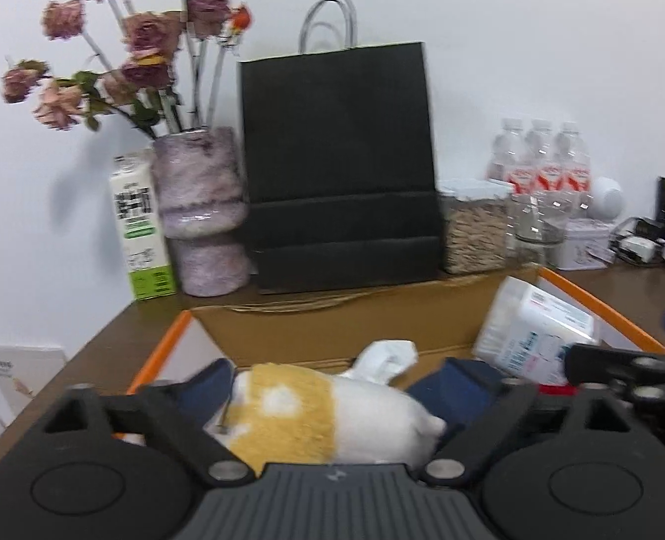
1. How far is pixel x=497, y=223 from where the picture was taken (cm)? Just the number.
48.7
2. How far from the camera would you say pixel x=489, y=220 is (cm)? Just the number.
48.5
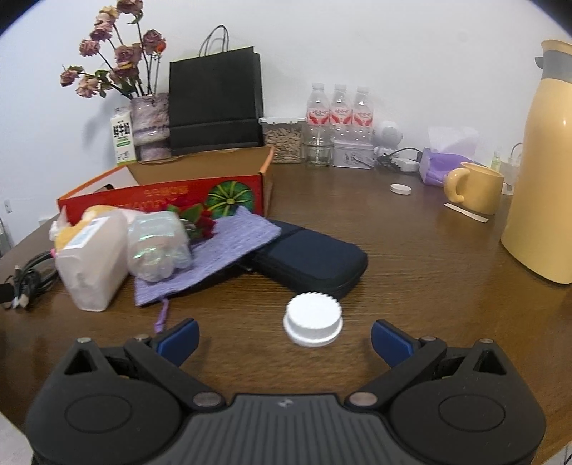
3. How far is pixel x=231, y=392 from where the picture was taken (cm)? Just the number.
14.3
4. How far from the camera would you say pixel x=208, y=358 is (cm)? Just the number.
16.4
